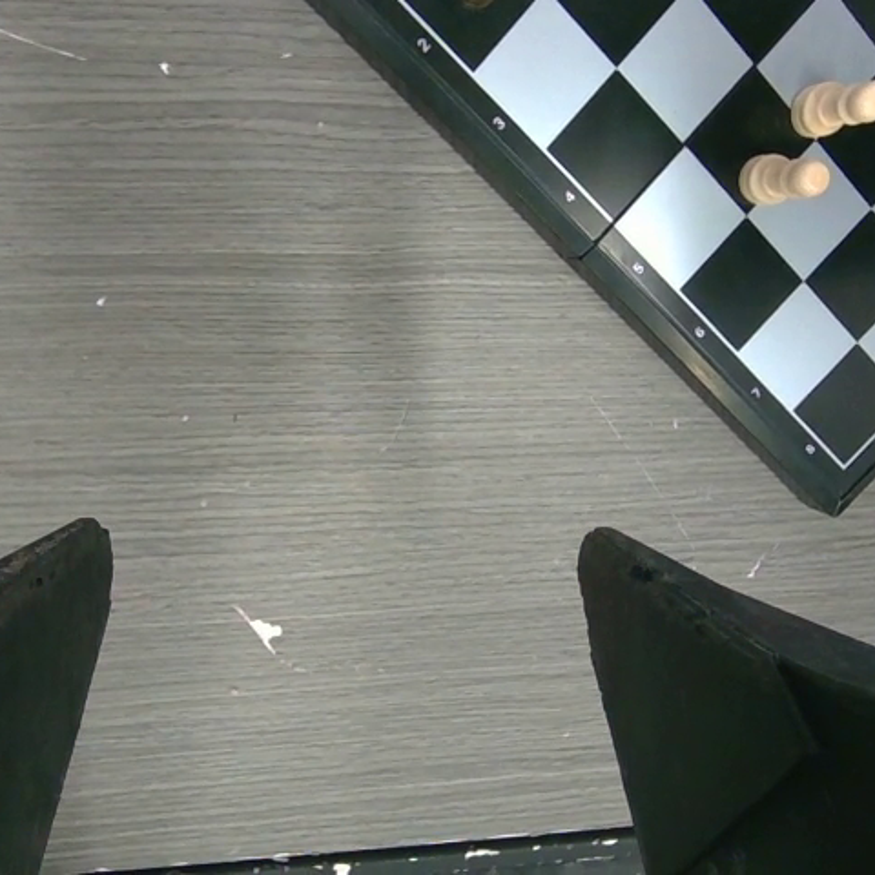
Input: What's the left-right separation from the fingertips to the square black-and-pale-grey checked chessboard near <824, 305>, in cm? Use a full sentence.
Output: The lateral shift required before the jaws line up with the square black-and-pale-grey checked chessboard near <824, 305> is 16.1cm to the right.
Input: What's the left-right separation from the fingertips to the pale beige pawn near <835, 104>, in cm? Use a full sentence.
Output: The lateral shift required before the jaws line up with the pale beige pawn near <835, 104> is 14.5cm to the right.
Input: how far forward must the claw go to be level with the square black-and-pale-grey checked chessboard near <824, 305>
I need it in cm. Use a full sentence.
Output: Along where the gripper points, the separation between its tips and the square black-and-pale-grey checked chessboard near <824, 305> is 12.3cm.
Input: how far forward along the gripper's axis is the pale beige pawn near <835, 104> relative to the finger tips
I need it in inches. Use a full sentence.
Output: The fingertips would draw even with the pale beige pawn near <835, 104> after a forward move of 5.6in.
